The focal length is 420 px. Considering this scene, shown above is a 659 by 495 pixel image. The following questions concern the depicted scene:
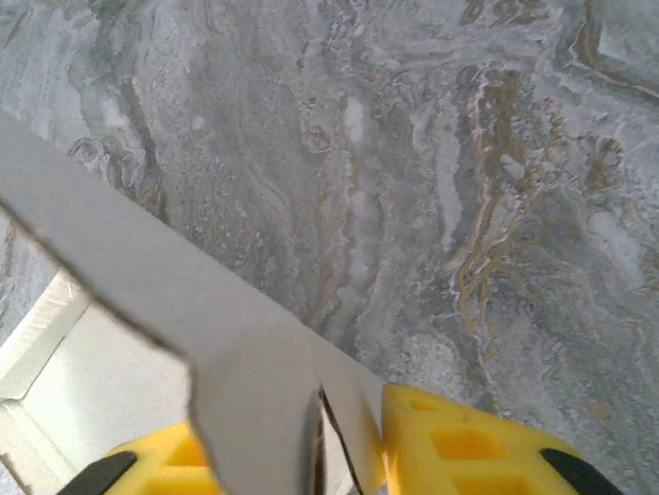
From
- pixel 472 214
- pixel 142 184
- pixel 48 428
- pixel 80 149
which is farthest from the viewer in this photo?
pixel 80 149

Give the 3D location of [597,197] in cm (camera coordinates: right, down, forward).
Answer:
(13.3, -2.5, 20.2)

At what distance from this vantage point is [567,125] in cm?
21.8

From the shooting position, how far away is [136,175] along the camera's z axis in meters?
0.293

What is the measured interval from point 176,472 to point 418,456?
3.6cm

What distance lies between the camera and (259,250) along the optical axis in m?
0.245

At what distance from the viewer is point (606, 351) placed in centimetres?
18.0

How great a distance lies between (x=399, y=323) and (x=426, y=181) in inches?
3.16

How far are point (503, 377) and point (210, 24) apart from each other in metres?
0.321

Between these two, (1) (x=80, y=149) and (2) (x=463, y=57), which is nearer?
(2) (x=463, y=57)

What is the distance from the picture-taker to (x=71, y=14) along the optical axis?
1.259 ft

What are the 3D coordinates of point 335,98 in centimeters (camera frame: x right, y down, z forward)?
(0.4, -9.6, 26.6)

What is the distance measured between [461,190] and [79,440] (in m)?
0.258

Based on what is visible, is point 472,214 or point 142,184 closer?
point 472,214

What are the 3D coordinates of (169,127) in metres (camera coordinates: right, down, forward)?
(-0.116, -0.086, 0.299)

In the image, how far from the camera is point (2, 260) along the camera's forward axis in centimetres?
30.3

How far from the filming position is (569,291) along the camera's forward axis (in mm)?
192

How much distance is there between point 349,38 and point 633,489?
286mm

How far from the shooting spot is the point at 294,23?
0.982 ft

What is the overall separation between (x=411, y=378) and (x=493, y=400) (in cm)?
3.8

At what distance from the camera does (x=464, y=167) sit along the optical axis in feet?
0.743

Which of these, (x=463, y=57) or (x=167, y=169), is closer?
(x=463, y=57)

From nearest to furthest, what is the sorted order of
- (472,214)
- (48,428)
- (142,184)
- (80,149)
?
(472,214)
(48,428)
(142,184)
(80,149)
